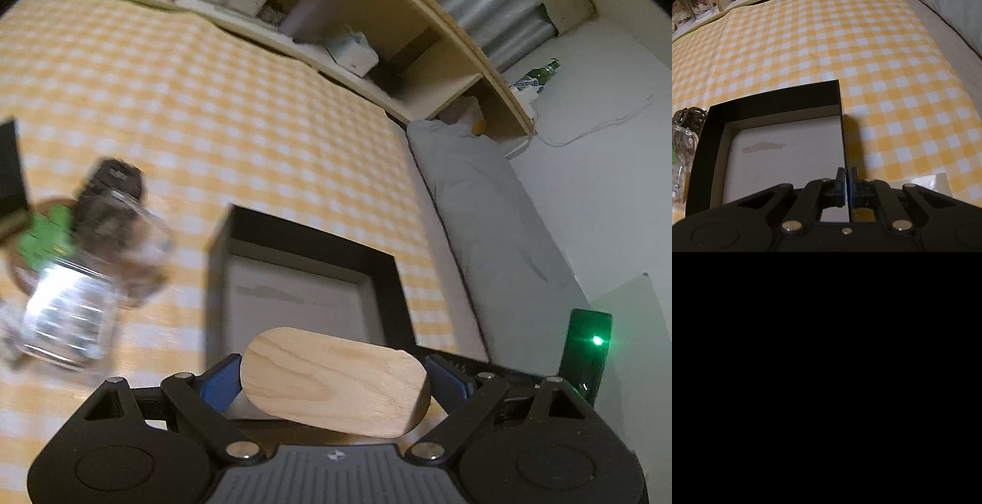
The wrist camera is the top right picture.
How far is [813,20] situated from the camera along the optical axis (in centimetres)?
39.6

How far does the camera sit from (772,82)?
0.328 m

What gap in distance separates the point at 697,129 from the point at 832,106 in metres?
0.258

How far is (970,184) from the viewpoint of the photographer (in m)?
0.180

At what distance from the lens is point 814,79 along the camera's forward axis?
311mm

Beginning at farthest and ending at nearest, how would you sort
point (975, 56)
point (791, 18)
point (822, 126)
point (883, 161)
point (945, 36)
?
point (791, 18)
point (945, 36)
point (975, 56)
point (822, 126)
point (883, 161)

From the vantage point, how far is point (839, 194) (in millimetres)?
91

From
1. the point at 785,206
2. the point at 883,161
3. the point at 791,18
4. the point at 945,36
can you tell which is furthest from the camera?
the point at 791,18

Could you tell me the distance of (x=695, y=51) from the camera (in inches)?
17.58

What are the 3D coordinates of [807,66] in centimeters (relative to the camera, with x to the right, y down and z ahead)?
(-3.6, -10.8, 32.8)

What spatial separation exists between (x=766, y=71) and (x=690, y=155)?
21.4 centimetres

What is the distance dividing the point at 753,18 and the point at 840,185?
0.552 m

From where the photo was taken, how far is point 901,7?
1.265ft

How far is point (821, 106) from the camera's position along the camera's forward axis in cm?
24.4

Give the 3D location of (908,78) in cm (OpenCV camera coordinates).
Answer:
(13.2, -7.9, 28.2)

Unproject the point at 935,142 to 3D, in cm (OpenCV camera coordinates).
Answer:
(14.5, 2.3, 22.2)

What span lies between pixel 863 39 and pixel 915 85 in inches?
5.71

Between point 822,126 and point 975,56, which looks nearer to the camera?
point 822,126

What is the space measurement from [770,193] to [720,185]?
8.01 inches

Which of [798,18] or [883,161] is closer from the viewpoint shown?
[883,161]

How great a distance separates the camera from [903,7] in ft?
1.269

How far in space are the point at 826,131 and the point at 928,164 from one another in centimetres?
14.2

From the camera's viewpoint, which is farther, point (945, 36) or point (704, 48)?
point (704, 48)
